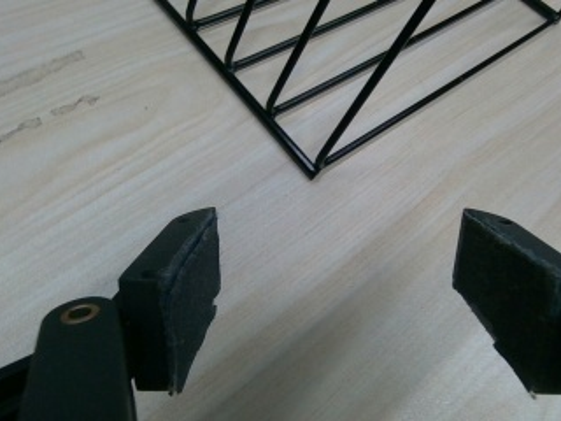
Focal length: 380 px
<question>What distance separates the point at (491, 253) from the camera in inches? Digits only.</question>
<answer>3.3</answer>
<question>What distance separates the point at (137, 393) from the camera in inches? Digits only.</question>
<answer>4.0</answer>
<question>What distance separates the point at (198, 262) from the camera in inches? Digits only.</question>
<answer>3.3</answer>
<question>What distance separates the point at (377, 213) from the camera in inches? Digits only.</question>
<answer>6.0</answer>
<question>What distance separates the point at (27, 151) from the camera in inches? Digits only.</question>
<answer>5.9</answer>
